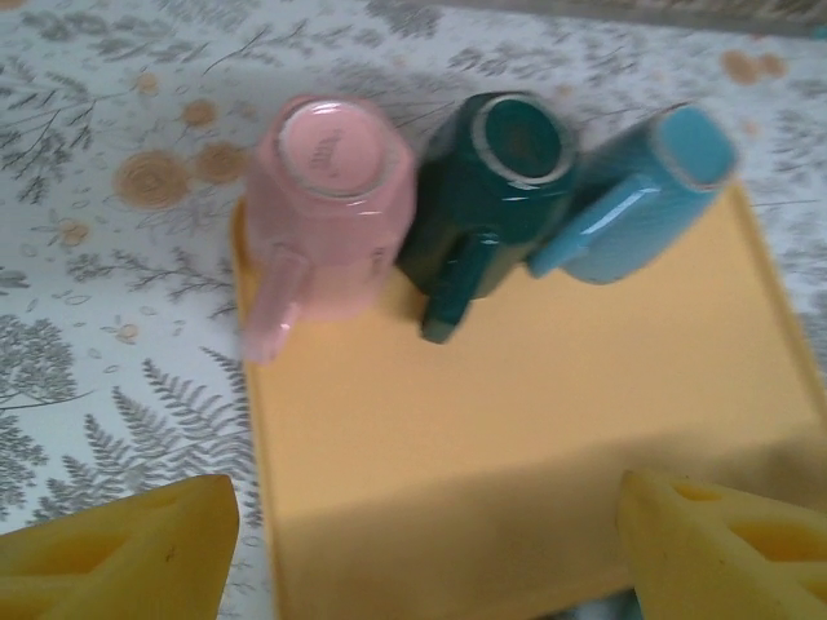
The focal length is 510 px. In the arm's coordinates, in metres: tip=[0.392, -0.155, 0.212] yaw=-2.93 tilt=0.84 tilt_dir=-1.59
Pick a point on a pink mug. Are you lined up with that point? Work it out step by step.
Pink mug: pixel (330, 212)
Going straight down, the gripper lands at: (338, 498)
Error right in the picture ≈ -0.017 m
Error up in the picture ≈ 0.105 m
Picture right, in the arm's axes = (cos(yaw), sin(yaw)) = (cos(-2.93), sin(-2.93)) = (-0.978, -0.210)
Picture up, in the arm's axes = (-sin(yaw), cos(yaw)) = (0.210, -0.978)
Move = error right × picture right + error up × picture up = -0.017 × (-0.978, -0.210) + 0.105 × (0.210, -0.978) = (0.039, -0.099) m
Target = tip + move = (0.392, -0.155) + (0.039, -0.099) = (0.431, -0.254) m
Length of the move = √(0.039² + (-0.099)²) = 0.106 m
Lined up (within 0.02 m)? 0.106 ≥ 0.02, so no
